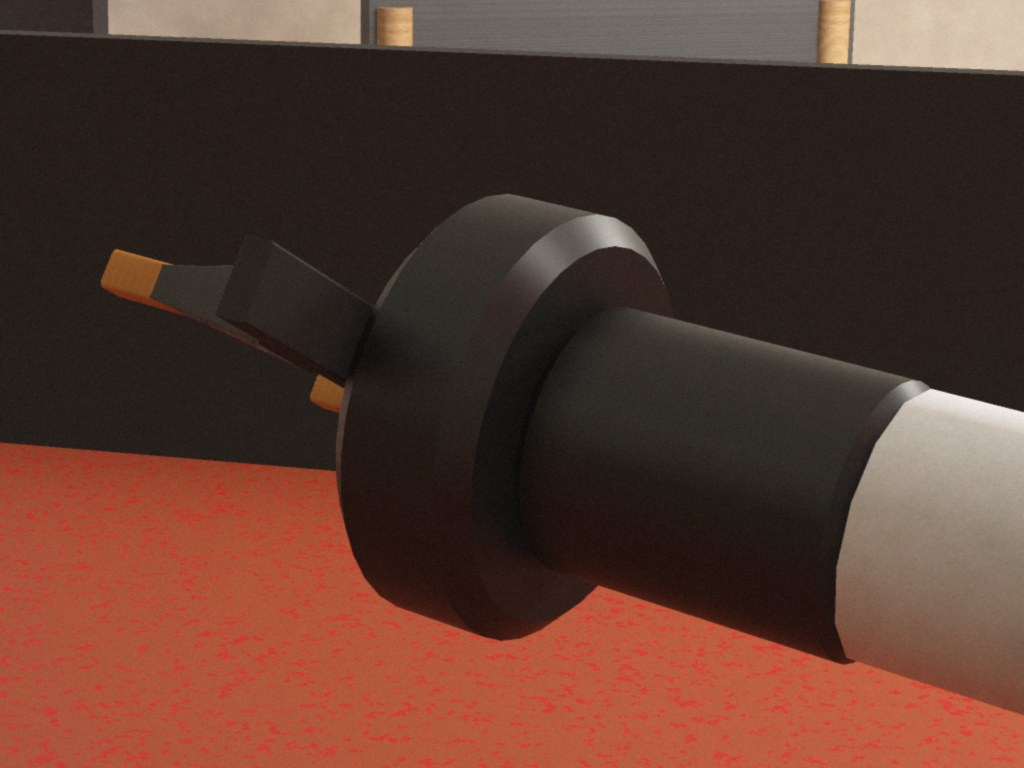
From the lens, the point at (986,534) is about 34.8 centimetres away.
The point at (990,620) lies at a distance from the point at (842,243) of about 75.2 centimetres.
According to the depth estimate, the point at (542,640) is 84.4 centimetres from the camera.
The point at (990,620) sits 34.8 centimetres from the camera.
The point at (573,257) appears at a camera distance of 39.4 centimetres.
